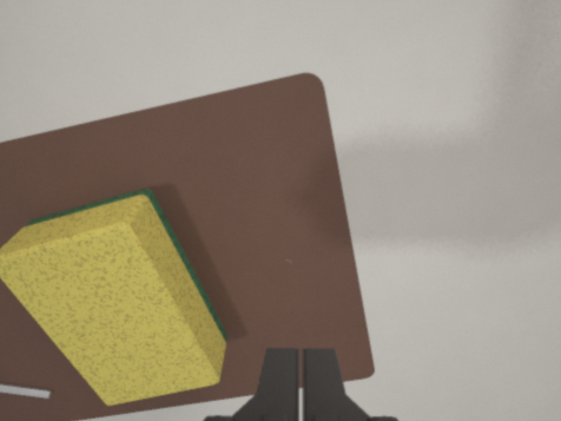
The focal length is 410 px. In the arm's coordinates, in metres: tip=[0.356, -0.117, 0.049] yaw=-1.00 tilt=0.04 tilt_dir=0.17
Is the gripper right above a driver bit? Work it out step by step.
Driver bit: at (7, 388)
Where the gripper would land: (297, 210)
Error right in the picture ≈ -0.198 m
Error up in the picture ≈ -0.134 m
Picture right, in the arm's axes = (cos(yaw), sin(yaw)) = (cos(-1.00), sin(-1.00)) = (0.540, -0.841)
Picture up, in the arm's axes = (-sin(yaw), cos(yaw)) = (0.841, 0.540)
Move = error right × picture right + error up × picture up = -0.198 × (0.540, -0.841) + (-0.134) × (0.841, 0.540) = (-0.220, 0.094) m
Goal = tip + move = (0.356, -0.117) + (-0.220, 0.094) = (0.136, -0.023) m
Length of the move = √((-0.220)² + 0.094²) = 0.239 m
Lined up (within 0.02 m)? 0.239 ≥ 0.02, so no
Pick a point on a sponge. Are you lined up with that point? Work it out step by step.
Sponge: at (117, 297)
Where the gripper would land: (297, 210)
Error right in the picture ≈ -0.087 m
Error up in the picture ≈ -0.026 m
Picture right, in the arm's axes = (cos(yaw), sin(yaw)) = (cos(-1.00), sin(-1.00)) = (0.540, -0.841)
Picture up, in the arm's axes = (-sin(yaw), cos(yaw)) = (0.841, 0.540)
Move = error right × picture right + error up × picture up = -0.087 × (0.540, -0.841) + (-0.026) × (0.841, 0.540) = (-0.069, 0.059) m
Goal = tip + move = (0.356, -0.117) + (-0.069, 0.059) = (0.287, -0.058) m
Length of the move = √((-0.069)² + 0.059²) = 0.091 m
Lined up (within 0.02 m)? 0.091 ≥ 0.02, so no
